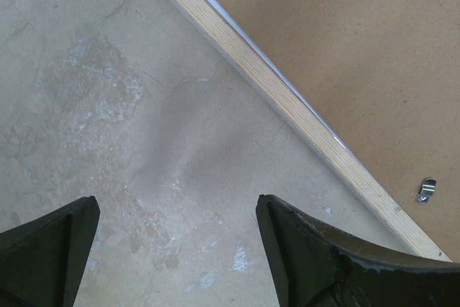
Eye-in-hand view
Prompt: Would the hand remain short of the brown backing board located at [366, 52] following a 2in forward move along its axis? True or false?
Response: true

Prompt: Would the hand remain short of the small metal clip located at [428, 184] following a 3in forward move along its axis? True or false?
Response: false

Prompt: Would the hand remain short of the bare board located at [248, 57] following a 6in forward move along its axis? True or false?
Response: false

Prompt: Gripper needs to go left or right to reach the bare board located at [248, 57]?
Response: Going by the photo, right.

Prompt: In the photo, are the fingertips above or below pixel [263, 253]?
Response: In the photo, the fingertips are above pixel [263, 253].

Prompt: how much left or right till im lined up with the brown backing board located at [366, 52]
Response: Probably 14.0cm to the right.

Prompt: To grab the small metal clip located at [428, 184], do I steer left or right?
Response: Right, that's it.

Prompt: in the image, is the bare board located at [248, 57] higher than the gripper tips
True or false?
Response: True.

